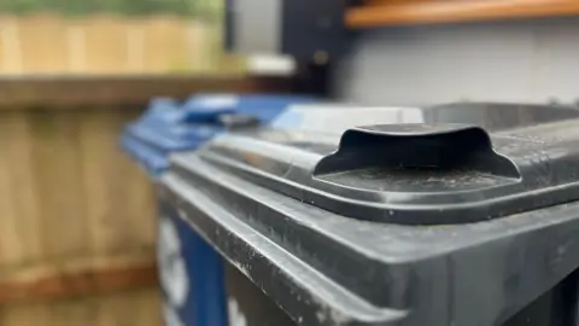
Out of the point at <354, 280> and the white label on bin located at <171, 263>, which is closer in? Reply in plain English.
=> the point at <354, 280>
I'd like the distance from the camera to the blue bin lid located at <193, 123>. Reply in plain English.
=> The camera is 2.52 metres from the blue bin lid located at <193, 123>.
How far is the point at <518, 269> from where the picture was taken? Reply in plain English.
=> Depth: 1.45 metres.
